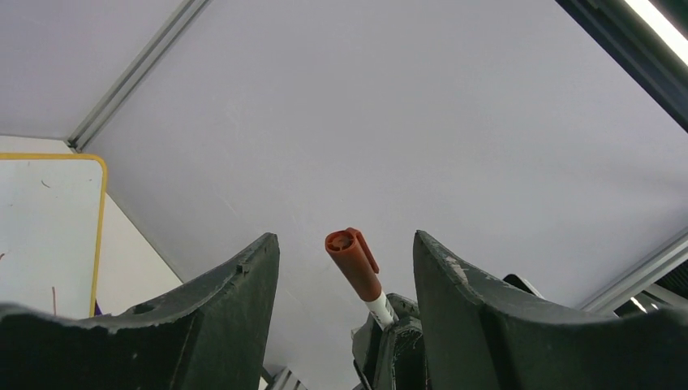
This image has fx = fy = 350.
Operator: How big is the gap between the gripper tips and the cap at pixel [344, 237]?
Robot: 0.021 metres
